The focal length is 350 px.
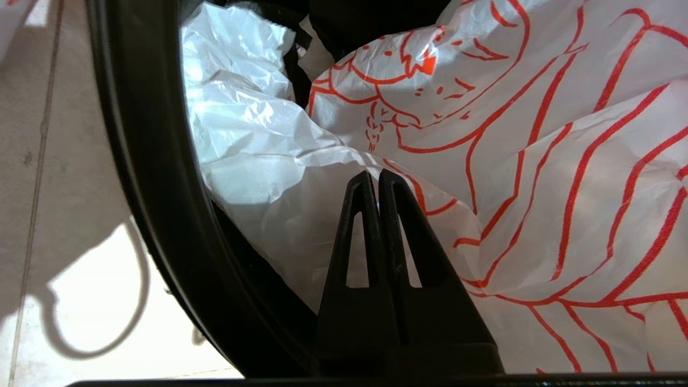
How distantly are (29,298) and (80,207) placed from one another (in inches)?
3.18

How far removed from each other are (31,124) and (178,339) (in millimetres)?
223

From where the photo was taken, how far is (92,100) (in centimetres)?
28.5

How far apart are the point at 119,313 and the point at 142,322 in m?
0.022

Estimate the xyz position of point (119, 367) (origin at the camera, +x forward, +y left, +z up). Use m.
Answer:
(0.326, 0.201, -0.160)

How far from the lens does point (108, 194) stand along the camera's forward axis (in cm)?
30.2

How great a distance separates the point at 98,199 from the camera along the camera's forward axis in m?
0.298

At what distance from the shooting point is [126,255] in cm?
31.5

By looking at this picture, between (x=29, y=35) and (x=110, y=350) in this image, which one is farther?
(x=110, y=350)

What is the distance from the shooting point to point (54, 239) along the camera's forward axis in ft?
0.942

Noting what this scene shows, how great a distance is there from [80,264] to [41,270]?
2.5cm

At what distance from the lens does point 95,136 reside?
11.44 inches

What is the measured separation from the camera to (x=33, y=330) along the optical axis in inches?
11.39

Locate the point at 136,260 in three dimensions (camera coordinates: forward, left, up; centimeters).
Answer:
(32.1, 18.2, -6.0)

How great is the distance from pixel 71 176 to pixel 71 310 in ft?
0.374

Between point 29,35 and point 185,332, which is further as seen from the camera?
point 185,332

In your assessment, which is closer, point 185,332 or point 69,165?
point 69,165

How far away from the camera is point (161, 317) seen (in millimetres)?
338

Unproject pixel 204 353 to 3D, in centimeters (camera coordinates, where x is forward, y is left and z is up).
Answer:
(36.7, 13.9, -16.5)

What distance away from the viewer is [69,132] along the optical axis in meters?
0.281
